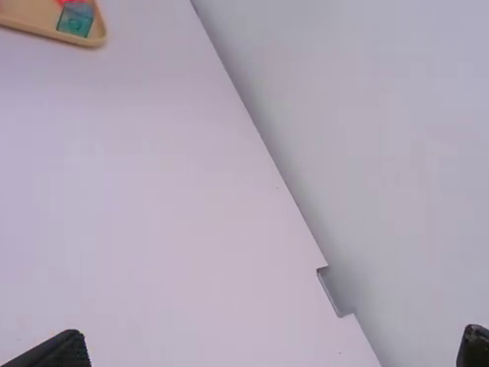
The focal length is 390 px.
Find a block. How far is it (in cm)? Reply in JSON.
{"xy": [77, 16], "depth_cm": 43.8}
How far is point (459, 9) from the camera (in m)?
0.399
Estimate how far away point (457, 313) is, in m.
0.413
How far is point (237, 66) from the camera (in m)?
0.641
